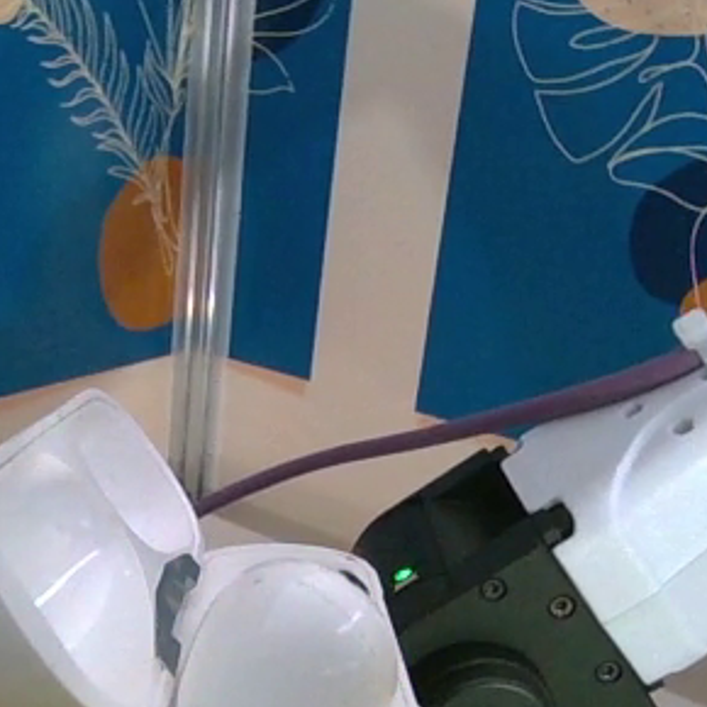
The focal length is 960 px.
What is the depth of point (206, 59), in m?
0.86
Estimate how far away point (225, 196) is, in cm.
90.3
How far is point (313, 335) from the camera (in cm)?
89.4
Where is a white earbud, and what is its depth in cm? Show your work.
Location: (291, 671)
Endpoints: (179, 678), (398, 678)
Span in pixels = 398 - 179 = 219 px
Actual span ≈ 1.7 cm
Distance = focal length × actual span / span in pixels = 960 × 1.7 / 219 = 7.5 cm
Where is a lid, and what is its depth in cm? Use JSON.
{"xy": [42, 579], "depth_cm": 6.6}
